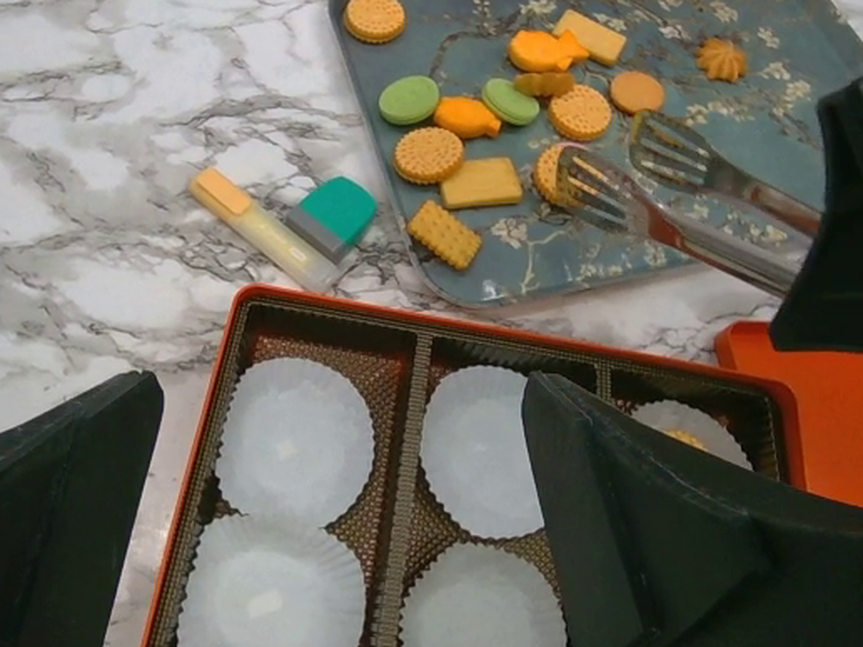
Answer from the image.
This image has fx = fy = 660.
What left-right shift would put the TCP in line with the round orange cookie at [428, 155]?
Right: 0.048 m
Tell me whether the jaws would still fall short of the round orange cookie at [428, 155] once pushed 0.21 m along their axis. (Y/N)
Y
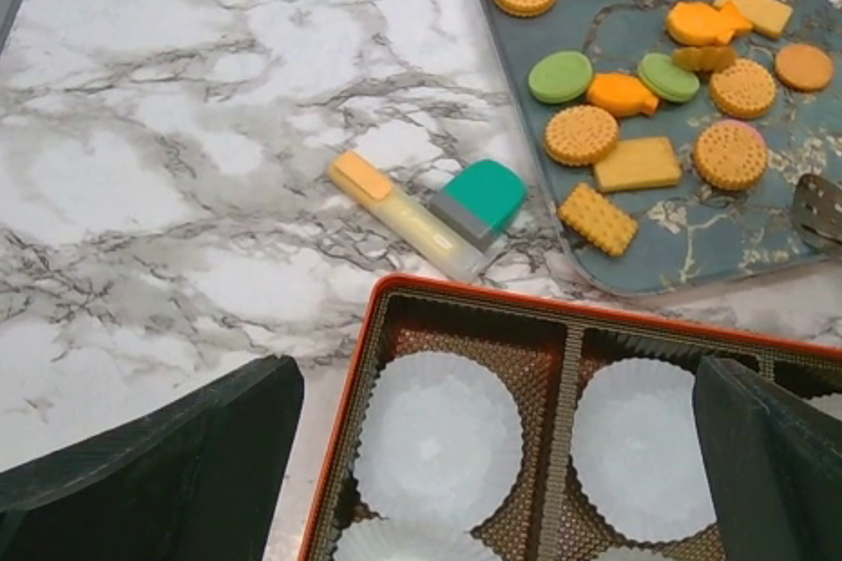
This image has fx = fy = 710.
What left-right shift would put the TCP in line with the round orange cookie at [728, 154]?
Right: 0.139 m
Tell me whether the jaws would still fall short of the round orange cookie at [728, 154] once pushed 0.6 m along their axis. (Y/N)
N
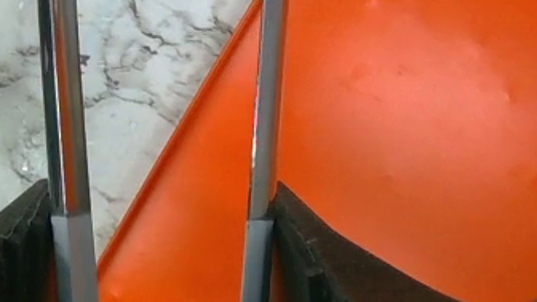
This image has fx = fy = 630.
What left-right shift would put the TCP in line with the tray at [491, 103]?
Right: 0.141 m
Tell me whether the jaws would still fall short of the tray at [491, 103] once pushed 0.2 m along their axis. (Y/N)
N
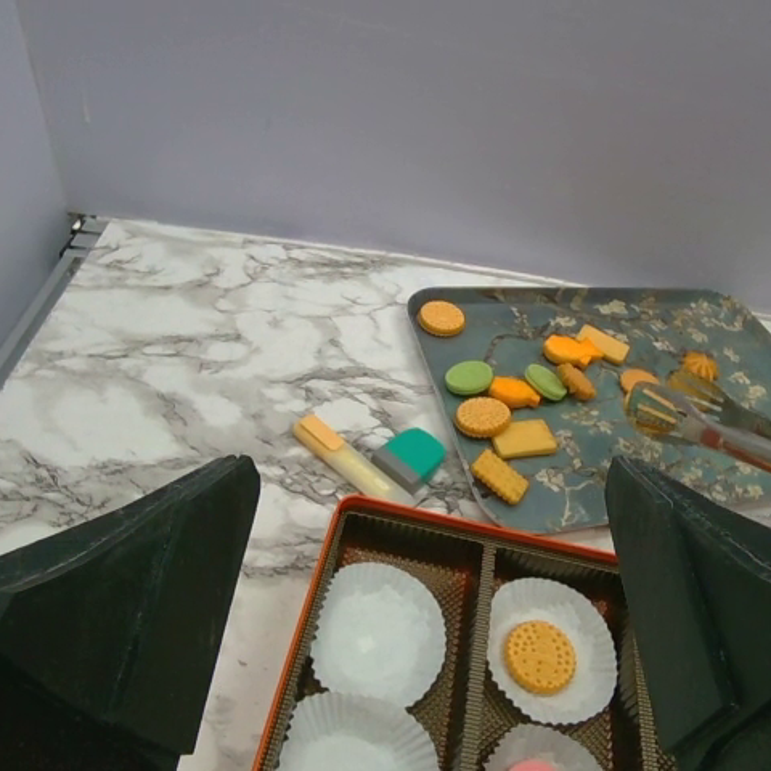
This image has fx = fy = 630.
What left-right shift would put the TCP in line with the orange round cookie at [540, 657]?
Right: 0.061 m
Tell me whether the jaws would still fall short of the orange round cookie at [540, 657] once pushed 0.07 m along their axis. (Y/N)
N
